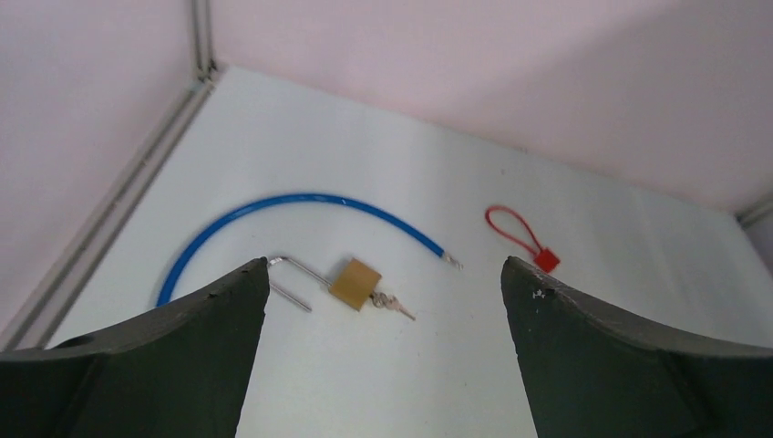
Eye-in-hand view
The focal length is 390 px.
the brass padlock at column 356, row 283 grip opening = 4 centimetres.
